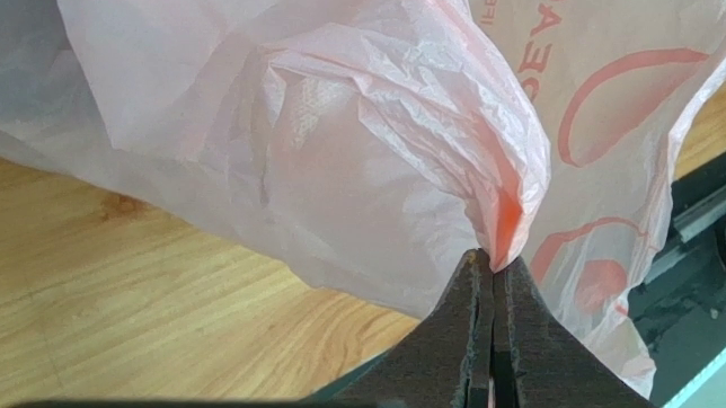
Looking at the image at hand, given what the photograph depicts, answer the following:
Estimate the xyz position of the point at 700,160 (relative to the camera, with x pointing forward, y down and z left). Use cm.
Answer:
(53.9, -3.4, -26.5)

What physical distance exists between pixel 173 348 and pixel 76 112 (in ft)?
0.340

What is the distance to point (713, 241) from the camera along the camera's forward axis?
21.54 inches

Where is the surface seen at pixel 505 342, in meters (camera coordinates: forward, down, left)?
(0.096, 0.018, -0.019)

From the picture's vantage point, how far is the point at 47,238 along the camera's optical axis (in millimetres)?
297

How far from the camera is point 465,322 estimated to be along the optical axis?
0.103m

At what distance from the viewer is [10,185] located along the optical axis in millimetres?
289

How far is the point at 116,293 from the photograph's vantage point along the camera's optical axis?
311mm

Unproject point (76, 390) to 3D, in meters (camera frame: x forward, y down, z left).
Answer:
(0.306, 0.071, 0.107)

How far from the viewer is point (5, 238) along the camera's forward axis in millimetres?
290

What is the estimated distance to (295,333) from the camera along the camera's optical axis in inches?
14.00

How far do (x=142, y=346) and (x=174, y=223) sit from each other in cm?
5.1

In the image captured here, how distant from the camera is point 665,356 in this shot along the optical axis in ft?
1.694

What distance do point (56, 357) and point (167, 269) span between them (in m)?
0.050

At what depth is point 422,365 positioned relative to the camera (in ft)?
0.292
